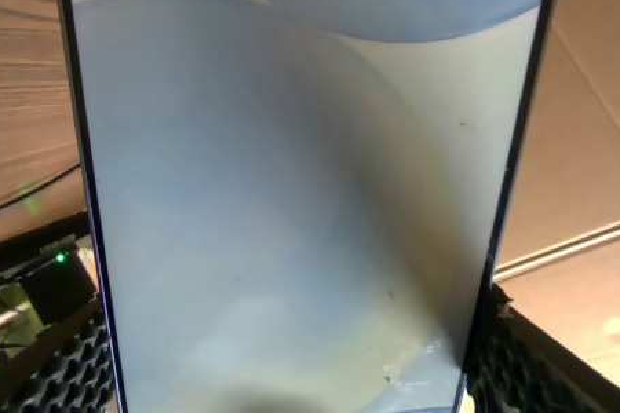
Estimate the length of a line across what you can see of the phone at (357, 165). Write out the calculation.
Real size ≈ 7.5 cm
Edges: (83, 165), (517, 165)
Apparent size = 517 − 83 = 434 px
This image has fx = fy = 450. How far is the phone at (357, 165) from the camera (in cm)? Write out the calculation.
Depth = focal length × real size ÷ apparent size = 450 × 7.5 ÷ 434 = 7.8 cm
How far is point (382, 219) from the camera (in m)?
0.081
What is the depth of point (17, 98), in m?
0.204
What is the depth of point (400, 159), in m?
0.077
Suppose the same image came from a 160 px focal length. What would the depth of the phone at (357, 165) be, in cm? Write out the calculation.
Depth = focal length × real size ÷ apparent size = 160 × 7.5 ÷ 434 = 2.8 cm
